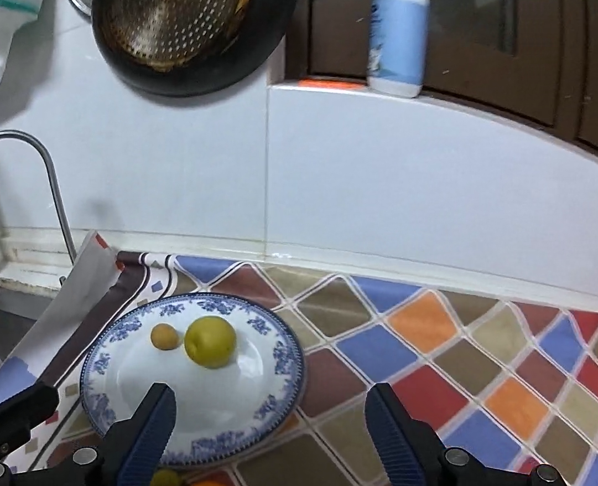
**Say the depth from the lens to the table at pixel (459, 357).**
The camera is 0.343m from the table at pixel (459, 357).

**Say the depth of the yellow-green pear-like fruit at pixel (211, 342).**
The camera is 0.286m from the yellow-green pear-like fruit at pixel (211, 342).

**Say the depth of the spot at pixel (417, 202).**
The camera is 0.371m from the spot at pixel (417, 202).

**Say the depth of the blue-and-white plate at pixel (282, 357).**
The camera is 0.316m from the blue-and-white plate at pixel (282, 357).

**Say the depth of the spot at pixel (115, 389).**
The camera is 0.262m from the spot at pixel (115, 389).

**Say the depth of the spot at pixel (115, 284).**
The camera is 0.410m from the spot at pixel (115, 284).

